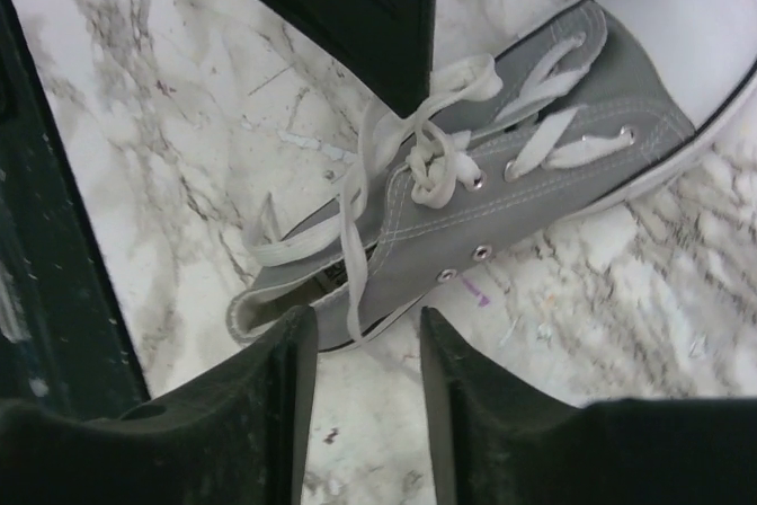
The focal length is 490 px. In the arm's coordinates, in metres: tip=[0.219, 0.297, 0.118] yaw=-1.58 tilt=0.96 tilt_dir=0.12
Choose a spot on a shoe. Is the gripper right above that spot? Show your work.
Shoe: at (562, 124)
Going straight down, the gripper lands at: (400, 309)
Gap right in the picture ≈ 0.066 m
Gap up in the picture ≈ 0.070 m
Picture right, in the arm's axes = (cos(yaw), sin(yaw)) = (cos(-1.58), sin(-1.58)) = (-0.009, -1.000)
Picture up, in the arm's axes = (-sin(yaw), cos(yaw)) = (1.000, -0.009)
Move = gap right × picture right + gap up × picture up = 0.066 × (-0.009, -1.000) + 0.070 × (1.000, -0.009) = (0.069, -0.067) m
New position = tip + move = (0.219, 0.297) + (0.069, -0.067) = (0.288, 0.230) m
Distance to move = √(0.069² + (-0.067)²) = 0.096 m
Lined up (within 0.02 m)? 0.096 ≥ 0.02, so no
